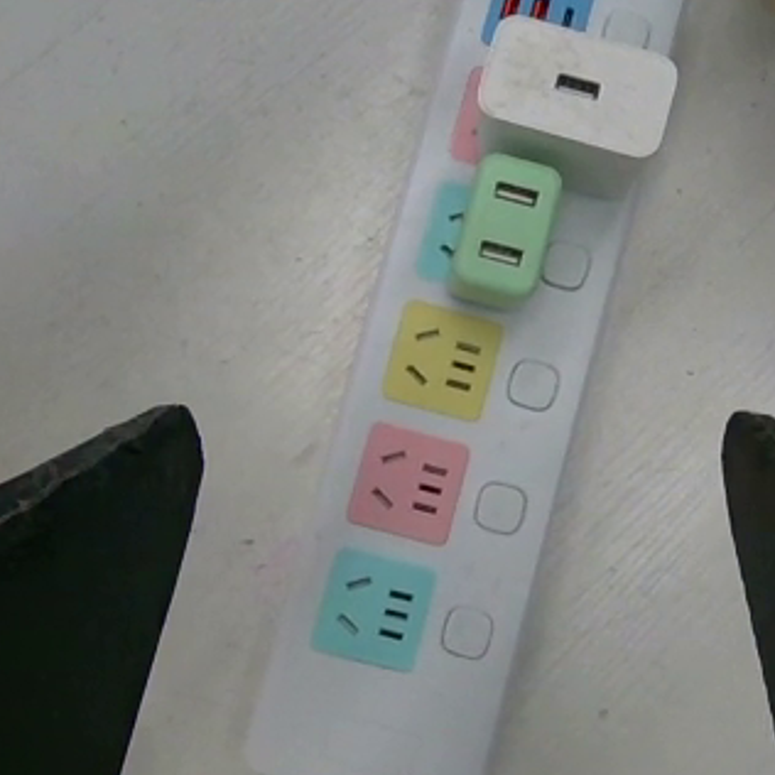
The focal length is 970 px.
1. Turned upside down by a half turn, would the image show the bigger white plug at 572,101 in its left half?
Yes
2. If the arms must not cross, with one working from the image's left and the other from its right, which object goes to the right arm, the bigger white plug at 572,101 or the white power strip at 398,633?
The bigger white plug
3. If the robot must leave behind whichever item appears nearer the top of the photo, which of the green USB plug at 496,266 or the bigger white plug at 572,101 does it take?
The green USB plug
